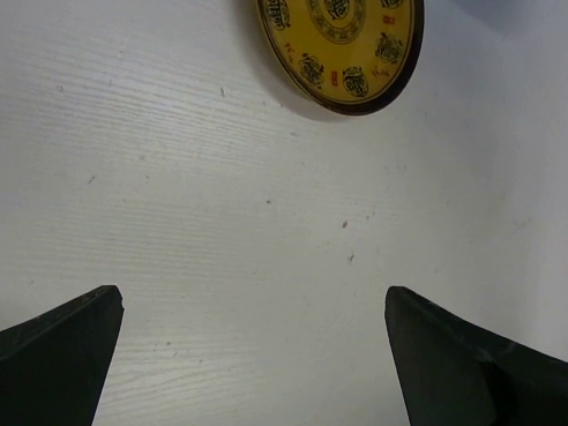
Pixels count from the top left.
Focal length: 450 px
the white tabletop seen at (194, 251) observed depth: 10 inches
pixel (545, 270) depth value: 21 inches
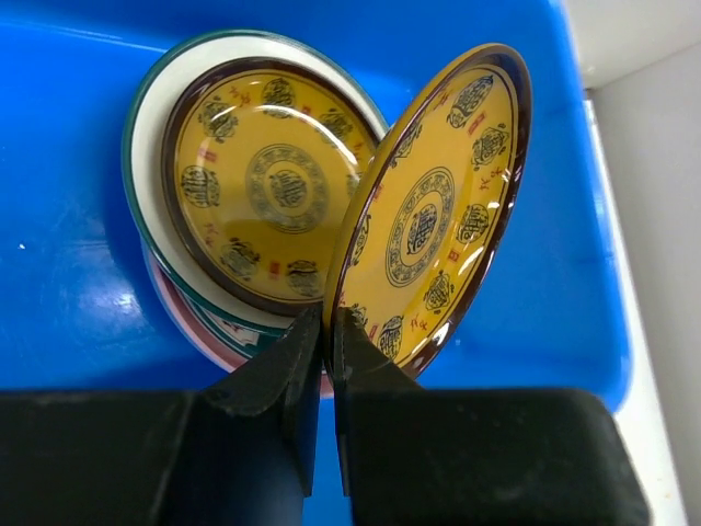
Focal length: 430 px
the white green-rimmed plate seen at (146, 143) observed depth: 8 inches
the amber-brown patterned plate seen at (263, 186) depth value: 10 inches
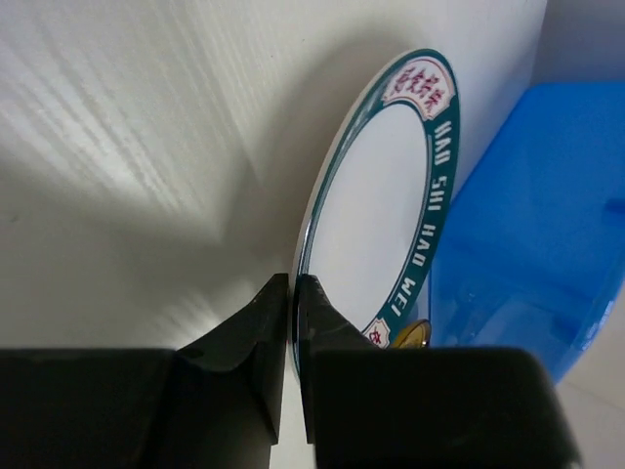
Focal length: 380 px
pixel (520, 75) observed depth: 15 inches
the white green-rimmed plate seen at (385, 205) depth value: 9 inches
